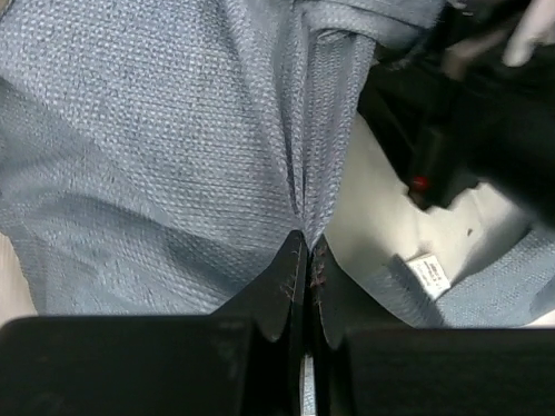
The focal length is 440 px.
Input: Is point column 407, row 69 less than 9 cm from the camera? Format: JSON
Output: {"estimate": false}
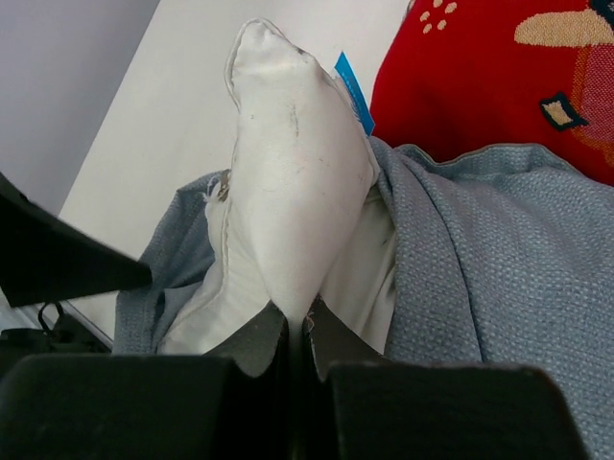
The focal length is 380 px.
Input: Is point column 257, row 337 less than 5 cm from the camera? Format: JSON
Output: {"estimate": false}
